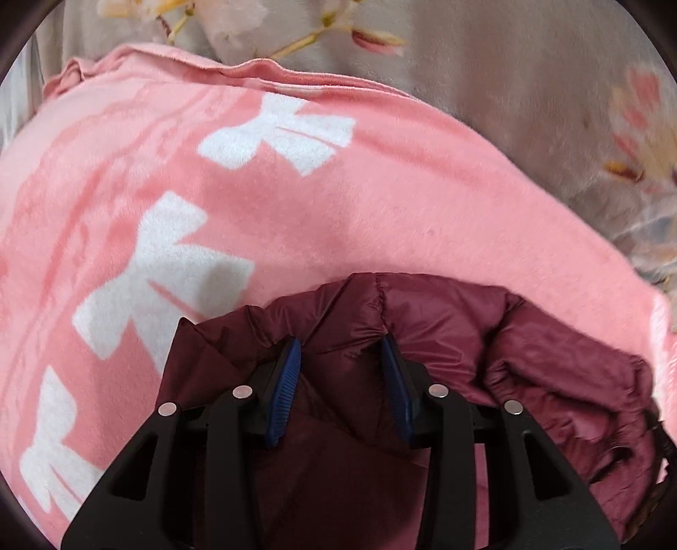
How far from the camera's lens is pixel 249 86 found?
0.595ft

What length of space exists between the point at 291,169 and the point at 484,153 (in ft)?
0.534

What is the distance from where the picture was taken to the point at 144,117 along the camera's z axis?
13.8 cm

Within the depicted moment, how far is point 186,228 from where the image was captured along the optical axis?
128 mm

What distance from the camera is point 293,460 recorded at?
86mm

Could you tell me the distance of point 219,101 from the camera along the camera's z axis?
0.547 ft

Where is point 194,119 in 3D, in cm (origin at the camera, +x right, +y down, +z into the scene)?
(-11.2, -12.1, 15.4)

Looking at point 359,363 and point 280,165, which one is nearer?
point 359,363

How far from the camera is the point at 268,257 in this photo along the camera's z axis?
0.131m

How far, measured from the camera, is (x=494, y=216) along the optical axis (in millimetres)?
163

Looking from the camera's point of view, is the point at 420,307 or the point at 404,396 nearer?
the point at 404,396

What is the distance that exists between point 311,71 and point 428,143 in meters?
0.128

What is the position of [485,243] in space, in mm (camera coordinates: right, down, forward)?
(99, -21, 154)

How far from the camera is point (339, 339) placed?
0.365 ft

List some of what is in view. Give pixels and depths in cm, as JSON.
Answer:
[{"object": "pink blanket", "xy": [275, 220], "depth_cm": 13.8}, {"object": "maroon puffer jacket", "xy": [486, 334], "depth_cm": 12.4}]

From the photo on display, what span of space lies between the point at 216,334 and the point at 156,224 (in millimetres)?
82

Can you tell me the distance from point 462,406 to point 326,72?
0.259 m

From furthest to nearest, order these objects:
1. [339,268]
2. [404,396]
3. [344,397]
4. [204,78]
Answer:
[204,78]
[339,268]
[344,397]
[404,396]
